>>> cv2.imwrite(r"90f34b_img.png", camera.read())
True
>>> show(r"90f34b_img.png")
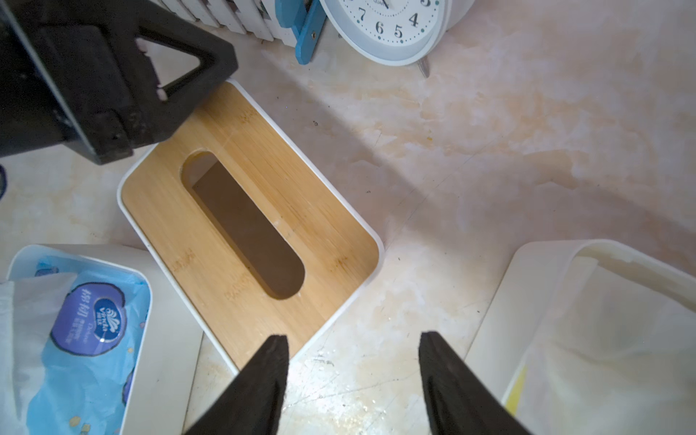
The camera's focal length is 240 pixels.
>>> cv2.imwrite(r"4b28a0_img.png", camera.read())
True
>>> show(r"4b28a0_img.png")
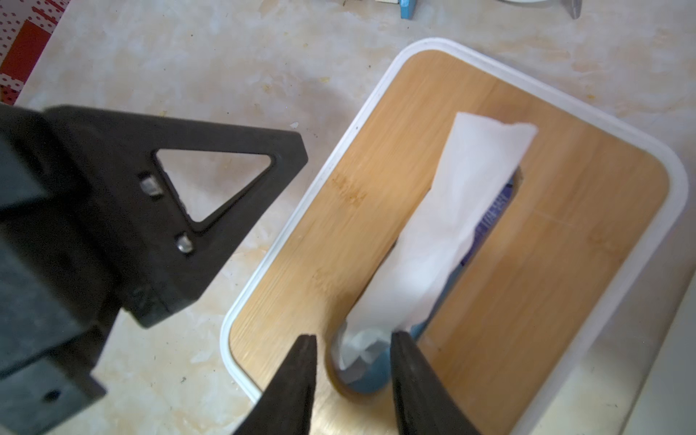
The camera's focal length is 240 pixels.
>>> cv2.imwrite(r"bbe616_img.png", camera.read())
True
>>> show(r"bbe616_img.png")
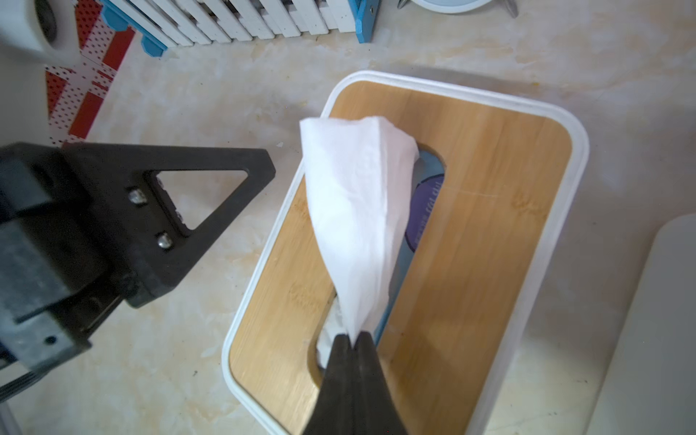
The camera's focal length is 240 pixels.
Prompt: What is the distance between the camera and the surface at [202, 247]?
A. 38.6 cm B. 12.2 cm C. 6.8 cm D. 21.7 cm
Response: B

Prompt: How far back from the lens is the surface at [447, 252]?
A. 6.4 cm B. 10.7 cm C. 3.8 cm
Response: B

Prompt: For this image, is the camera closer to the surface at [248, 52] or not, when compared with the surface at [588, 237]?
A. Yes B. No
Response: B

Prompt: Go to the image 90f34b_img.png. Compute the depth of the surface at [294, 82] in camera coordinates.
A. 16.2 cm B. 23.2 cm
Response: B

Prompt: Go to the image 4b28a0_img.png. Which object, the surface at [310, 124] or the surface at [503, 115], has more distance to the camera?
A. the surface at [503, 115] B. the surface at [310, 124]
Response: B

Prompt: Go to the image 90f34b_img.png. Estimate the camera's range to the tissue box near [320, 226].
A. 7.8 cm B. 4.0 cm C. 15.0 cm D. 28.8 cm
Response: C

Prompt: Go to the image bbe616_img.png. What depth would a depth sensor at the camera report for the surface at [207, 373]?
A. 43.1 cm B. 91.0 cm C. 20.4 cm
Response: C

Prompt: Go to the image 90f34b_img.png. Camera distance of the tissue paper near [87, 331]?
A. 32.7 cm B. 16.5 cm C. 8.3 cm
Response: B

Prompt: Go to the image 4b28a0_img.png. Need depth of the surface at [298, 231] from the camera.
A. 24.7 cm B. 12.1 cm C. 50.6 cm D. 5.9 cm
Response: B

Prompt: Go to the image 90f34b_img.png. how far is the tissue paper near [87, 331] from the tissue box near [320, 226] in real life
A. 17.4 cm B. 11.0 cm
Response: A

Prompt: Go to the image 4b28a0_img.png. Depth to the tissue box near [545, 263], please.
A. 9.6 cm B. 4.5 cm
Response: A

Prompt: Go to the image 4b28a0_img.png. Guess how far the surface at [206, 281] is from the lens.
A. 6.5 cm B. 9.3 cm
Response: B

